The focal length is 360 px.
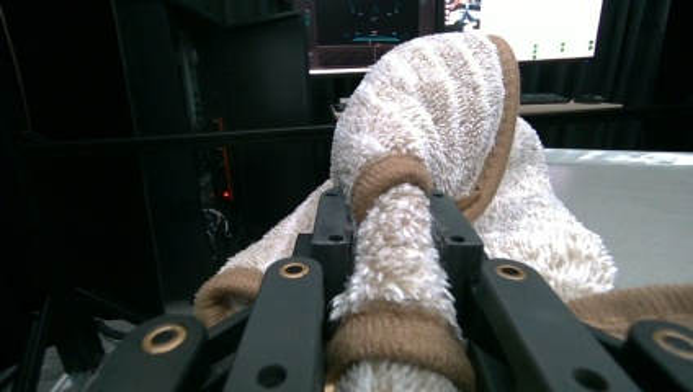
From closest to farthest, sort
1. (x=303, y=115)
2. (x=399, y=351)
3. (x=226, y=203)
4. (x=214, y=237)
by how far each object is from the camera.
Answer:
(x=399, y=351) → (x=303, y=115) → (x=214, y=237) → (x=226, y=203)

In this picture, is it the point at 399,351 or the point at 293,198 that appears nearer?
the point at 399,351

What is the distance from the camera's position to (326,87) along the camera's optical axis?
1.47 metres

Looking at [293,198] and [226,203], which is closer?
[293,198]

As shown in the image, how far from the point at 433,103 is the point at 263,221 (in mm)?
1686

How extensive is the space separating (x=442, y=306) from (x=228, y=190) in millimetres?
1856

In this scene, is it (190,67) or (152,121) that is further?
(190,67)

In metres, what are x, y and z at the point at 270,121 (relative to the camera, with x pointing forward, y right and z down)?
(1.532, -0.333, -0.325)

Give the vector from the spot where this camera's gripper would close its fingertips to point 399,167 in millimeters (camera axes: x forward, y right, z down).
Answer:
(-17, 5, -15)

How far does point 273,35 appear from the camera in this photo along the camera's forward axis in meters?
1.40

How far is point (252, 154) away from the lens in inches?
65.68

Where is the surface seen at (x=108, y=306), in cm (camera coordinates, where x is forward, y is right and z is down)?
(113.7, -77.1, 35.3)

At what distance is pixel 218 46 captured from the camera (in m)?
1.61

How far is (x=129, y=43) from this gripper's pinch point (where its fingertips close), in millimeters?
1160

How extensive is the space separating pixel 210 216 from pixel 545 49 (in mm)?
1594

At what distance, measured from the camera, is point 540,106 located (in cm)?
123.1

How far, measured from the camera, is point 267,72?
1.48 metres

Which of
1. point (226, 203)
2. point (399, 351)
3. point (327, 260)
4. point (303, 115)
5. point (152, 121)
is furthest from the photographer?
point (226, 203)

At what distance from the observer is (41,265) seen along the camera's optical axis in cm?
98.7

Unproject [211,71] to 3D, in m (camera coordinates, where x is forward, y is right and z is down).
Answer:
(1.650, -0.634, -0.589)

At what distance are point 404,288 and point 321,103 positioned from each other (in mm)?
1444

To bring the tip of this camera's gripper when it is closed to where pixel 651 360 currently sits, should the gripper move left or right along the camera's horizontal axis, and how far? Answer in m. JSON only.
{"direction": "right", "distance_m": 0.038}

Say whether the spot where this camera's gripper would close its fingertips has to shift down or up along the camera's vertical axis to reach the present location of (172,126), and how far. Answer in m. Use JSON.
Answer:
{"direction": "up", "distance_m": 0.236}

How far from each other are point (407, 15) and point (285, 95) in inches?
23.13

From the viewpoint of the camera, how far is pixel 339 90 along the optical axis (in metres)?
1.55

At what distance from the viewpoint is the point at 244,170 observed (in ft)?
5.69

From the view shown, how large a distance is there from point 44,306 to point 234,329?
1.29m
